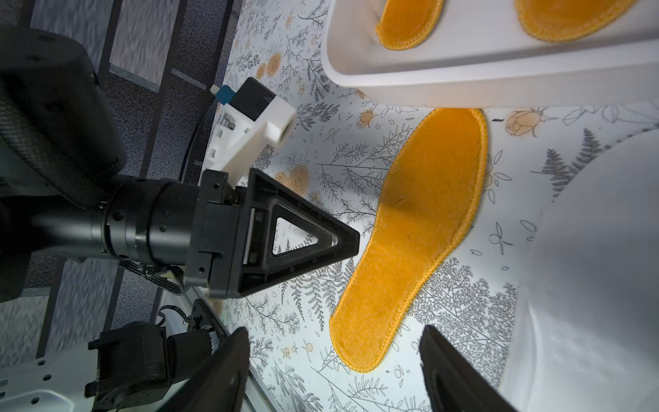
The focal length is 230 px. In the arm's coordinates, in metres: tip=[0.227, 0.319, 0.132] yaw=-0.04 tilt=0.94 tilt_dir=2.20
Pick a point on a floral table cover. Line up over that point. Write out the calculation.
Floral table cover: pixel (333, 162)
Spot straight below the gripper: (430, 304)
Error right in the picture ~ -0.100 m
Error up in the picture ~ 0.139 m
Picture right, in the arm's axes = (cos(yaw), sin(yaw)) = (cos(-0.04), sin(-0.04)) = (0.999, -0.040)
Picture up, in the arm's axes = (-sin(yaw), cos(yaw)) = (0.040, 0.999)
Move = error right * picture right + error up * picture up = -0.100 * (0.999, -0.040) + 0.139 * (0.040, 0.999) = (-0.094, 0.143) m
Target = tip + move = (0.227, 0.319) + (-0.094, 0.143) = (0.133, 0.462) m
Length of the move = sqrt((-0.094)**2 + 0.143**2) = 0.171 m
Already lined up (within 0.02 m)? 0.171 >= 0.02, so no
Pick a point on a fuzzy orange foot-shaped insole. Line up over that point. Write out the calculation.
Fuzzy orange foot-shaped insole: pixel (433, 182)
Spot straight below the gripper: (430, 304)
Error right in the picture ~ 0.012 m
Error up in the picture ~ 0.092 m
Picture right, in the arm's axes = (cos(yaw), sin(yaw)) = (cos(-0.04), sin(-0.04)) = (0.999, -0.040)
Picture up, in the arm's axes = (-sin(yaw), cos(yaw)) = (0.040, 0.999)
Move = error right * picture right + error up * picture up = 0.012 * (0.999, -0.040) + 0.092 * (0.040, 0.999) = (0.016, 0.091) m
Target = tip + move = (0.227, 0.319) + (0.016, 0.091) = (0.243, 0.410) m
Length of the move = sqrt(0.016**2 + 0.091**2) = 0.092 m
Already lined up (within 0.02 m)? 0.092 >= 0.02, so no
